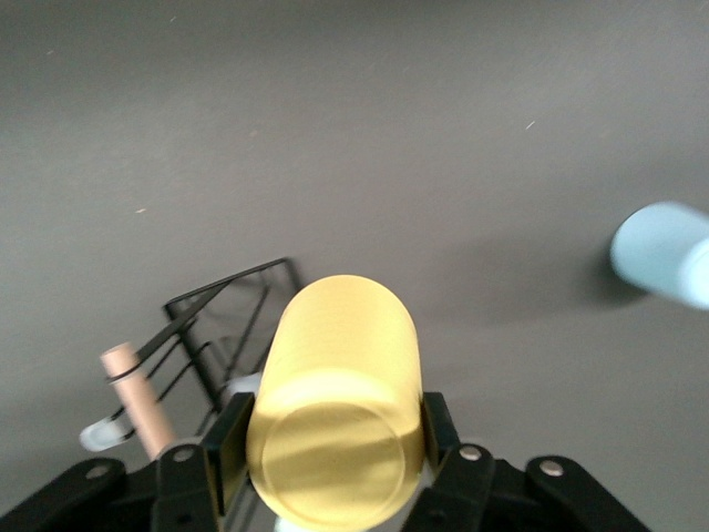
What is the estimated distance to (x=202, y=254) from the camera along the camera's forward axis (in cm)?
40.5

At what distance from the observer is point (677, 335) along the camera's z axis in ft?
1.335

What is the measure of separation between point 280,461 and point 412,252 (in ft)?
0.923

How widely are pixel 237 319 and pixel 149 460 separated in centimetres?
20.2

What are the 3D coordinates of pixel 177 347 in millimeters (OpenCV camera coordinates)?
(-181, 80, 430)

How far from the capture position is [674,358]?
0.413 metres

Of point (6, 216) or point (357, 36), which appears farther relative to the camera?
point (6, 216)

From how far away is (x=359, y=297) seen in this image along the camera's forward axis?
190 mm

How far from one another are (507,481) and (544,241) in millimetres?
322

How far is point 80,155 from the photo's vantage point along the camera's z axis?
386 millimetres

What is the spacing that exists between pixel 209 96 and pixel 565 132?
30.8 cm

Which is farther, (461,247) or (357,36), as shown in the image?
(461,247)

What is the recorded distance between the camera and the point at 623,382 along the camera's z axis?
0.421 m

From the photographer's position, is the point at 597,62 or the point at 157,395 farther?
the point at 157,395

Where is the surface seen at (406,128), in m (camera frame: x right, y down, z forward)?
(0.042, -0.121, 0.370)

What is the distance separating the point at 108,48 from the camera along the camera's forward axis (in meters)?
0.362

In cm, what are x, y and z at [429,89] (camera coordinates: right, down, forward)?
(6.1, -15.1, 36.1)

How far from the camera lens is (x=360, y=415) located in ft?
0.435

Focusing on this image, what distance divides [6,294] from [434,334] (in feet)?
1.400

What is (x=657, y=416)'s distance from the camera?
0.429 meters

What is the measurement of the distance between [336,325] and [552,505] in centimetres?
9.2
